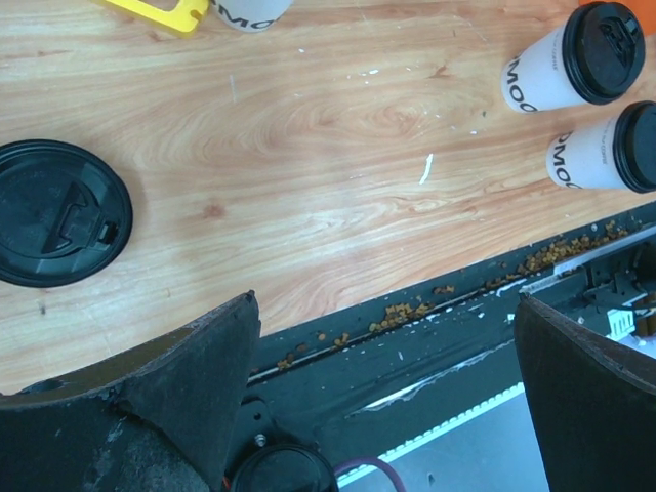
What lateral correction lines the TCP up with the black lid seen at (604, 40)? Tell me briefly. Maybe 19.0 cm to the right.
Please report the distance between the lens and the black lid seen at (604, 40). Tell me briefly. About 39.0 cm.
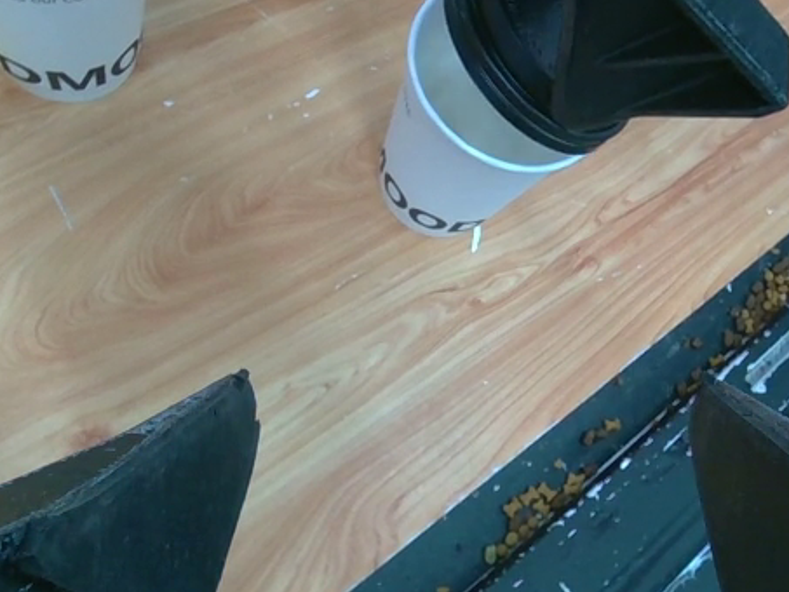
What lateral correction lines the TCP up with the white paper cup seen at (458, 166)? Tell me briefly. Maybe 0.8 cm to the left.
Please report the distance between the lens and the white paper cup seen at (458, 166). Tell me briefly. About 29.8 cm.
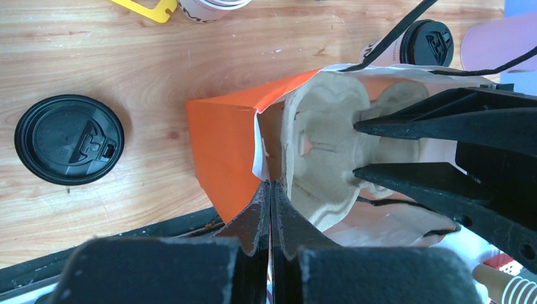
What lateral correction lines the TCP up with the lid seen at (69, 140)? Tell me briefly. Maybe 21.3 cm to the left.
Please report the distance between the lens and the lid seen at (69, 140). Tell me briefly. About 28.4 cm.
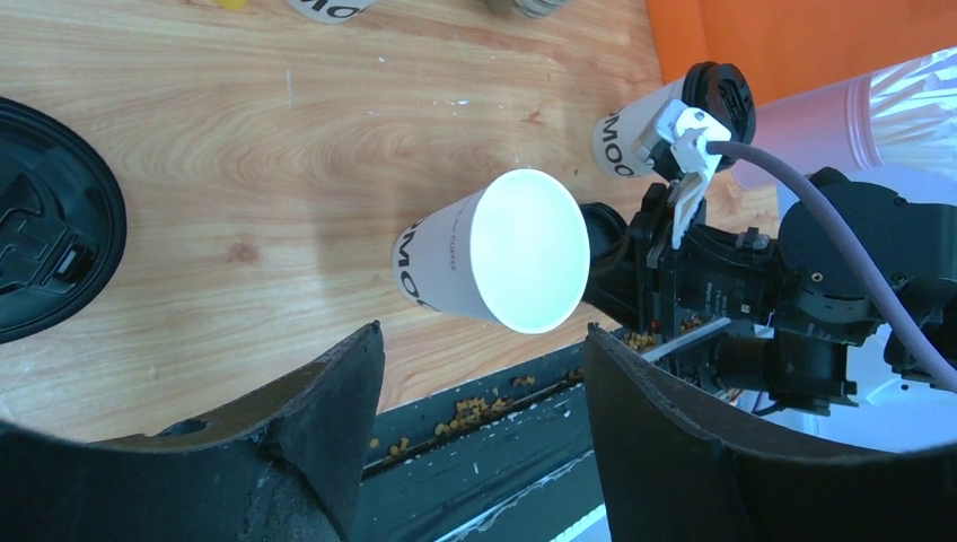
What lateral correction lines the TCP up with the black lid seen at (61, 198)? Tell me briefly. Maybe 16.9 cm to the left.
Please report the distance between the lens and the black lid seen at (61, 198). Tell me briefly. About 19.2 cm.
